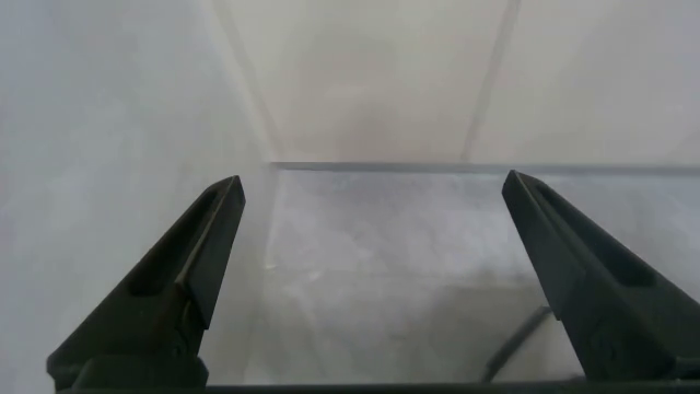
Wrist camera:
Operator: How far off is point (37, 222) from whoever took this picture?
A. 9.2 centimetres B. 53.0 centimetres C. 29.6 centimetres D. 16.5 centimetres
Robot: C.
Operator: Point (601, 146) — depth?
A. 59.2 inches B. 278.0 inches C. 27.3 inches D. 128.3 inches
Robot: C.
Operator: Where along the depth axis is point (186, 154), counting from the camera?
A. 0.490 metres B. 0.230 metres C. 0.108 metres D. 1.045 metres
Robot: A.
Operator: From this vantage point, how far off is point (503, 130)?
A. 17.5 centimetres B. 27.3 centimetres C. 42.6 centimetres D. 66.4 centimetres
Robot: D.
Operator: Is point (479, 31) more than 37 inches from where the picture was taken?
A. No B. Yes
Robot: A.
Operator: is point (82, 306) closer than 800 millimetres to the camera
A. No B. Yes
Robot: B.
